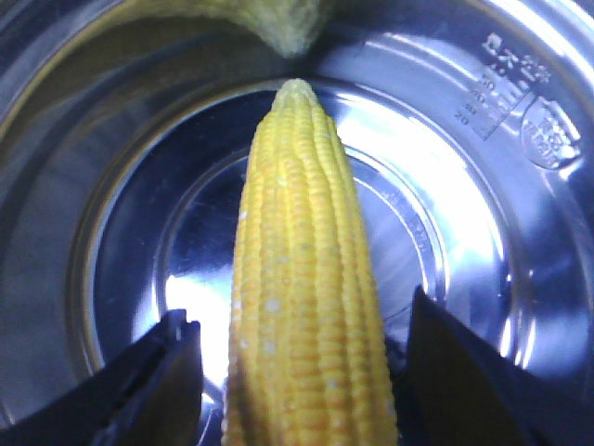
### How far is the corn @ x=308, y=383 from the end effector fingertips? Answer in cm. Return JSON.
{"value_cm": 1.3}

